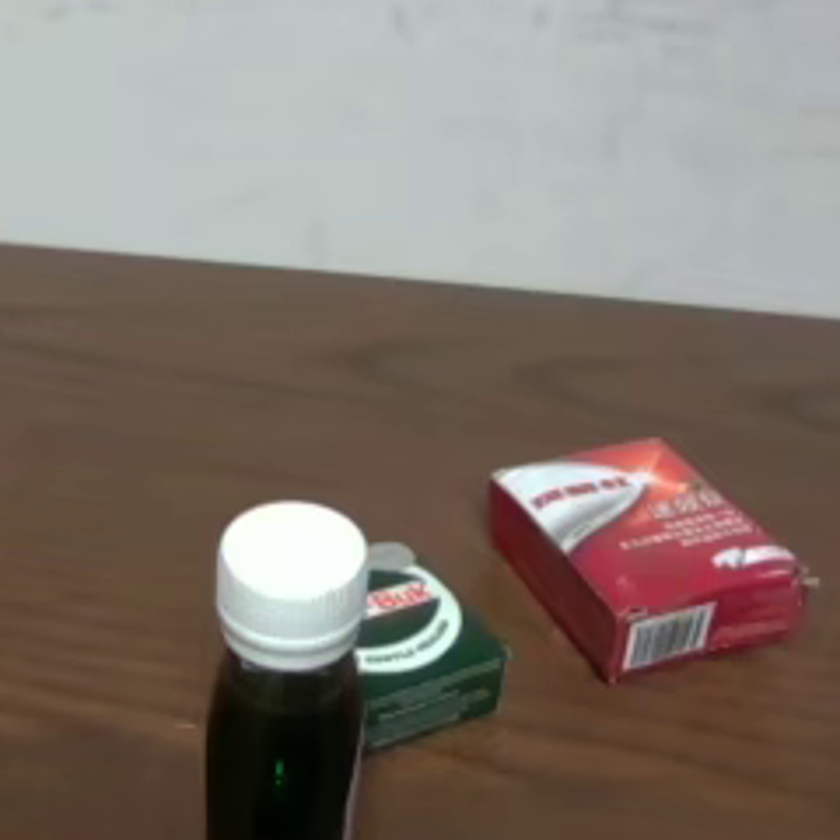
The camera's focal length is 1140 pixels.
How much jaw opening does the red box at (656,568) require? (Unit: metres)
0.076 metres.
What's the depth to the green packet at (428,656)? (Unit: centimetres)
32.3 centimetres.
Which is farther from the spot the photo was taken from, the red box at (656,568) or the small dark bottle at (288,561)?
The red box.
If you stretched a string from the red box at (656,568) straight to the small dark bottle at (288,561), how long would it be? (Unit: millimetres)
177 millimetres.
